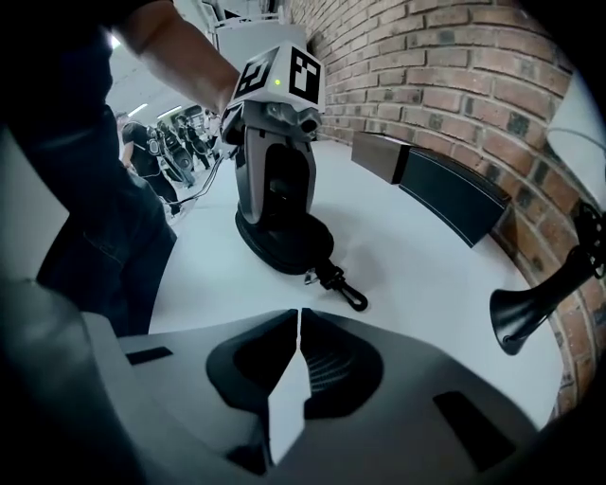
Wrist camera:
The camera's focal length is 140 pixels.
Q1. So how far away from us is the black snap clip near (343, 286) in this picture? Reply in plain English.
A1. The black snap clip near (343, 286) lies at roughly 13.8 cm from the camera.

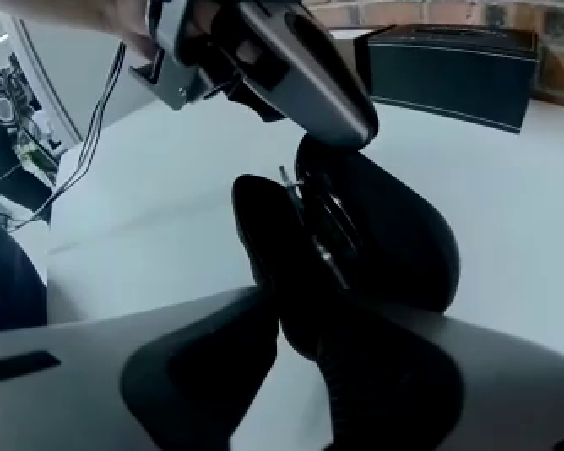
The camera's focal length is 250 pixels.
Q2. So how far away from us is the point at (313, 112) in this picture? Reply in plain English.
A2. The point at (313, 112) lies at roughly 12.6 cm from the camera.

